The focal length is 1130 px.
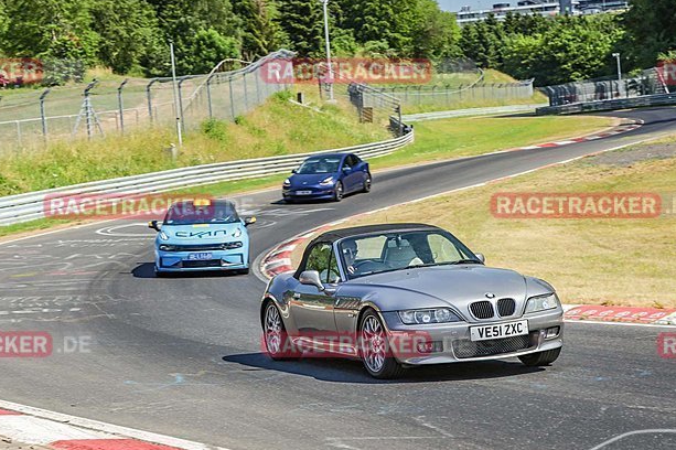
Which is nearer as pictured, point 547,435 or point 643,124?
point 547,435

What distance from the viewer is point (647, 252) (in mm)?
22081

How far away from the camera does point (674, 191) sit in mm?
29469

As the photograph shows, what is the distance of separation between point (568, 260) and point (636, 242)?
2.58 m

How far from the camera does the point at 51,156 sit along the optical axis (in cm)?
4367

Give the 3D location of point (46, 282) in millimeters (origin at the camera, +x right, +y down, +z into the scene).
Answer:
(-5483, 1091, 21503)

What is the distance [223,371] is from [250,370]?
0.92 ft

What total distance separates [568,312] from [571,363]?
13.2 ft

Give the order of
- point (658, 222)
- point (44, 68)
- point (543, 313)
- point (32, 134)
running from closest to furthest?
point (543, 313) < point (658, 222) < point (32, 134) < point (44, 68)

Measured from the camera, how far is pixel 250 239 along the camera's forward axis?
28667 millimetres

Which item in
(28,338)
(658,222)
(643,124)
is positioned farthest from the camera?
(643,124)

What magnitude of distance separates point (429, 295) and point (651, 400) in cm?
236

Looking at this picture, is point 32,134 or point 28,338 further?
point 32,134

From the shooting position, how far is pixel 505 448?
7220 millimetres

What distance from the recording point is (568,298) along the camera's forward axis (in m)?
16.0

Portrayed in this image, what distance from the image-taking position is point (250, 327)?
1498cm

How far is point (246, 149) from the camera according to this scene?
5336 centimetres

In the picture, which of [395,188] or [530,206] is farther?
[395,188]

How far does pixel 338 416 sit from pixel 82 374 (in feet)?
13.6

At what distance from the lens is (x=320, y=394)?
32.2 ft

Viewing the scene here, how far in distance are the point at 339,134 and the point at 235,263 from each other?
127 ft

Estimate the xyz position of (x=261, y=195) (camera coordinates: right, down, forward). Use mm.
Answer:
(-2666, -1024, 39820)

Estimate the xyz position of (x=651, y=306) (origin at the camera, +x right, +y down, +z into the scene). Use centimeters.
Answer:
(403, 104, 1448)
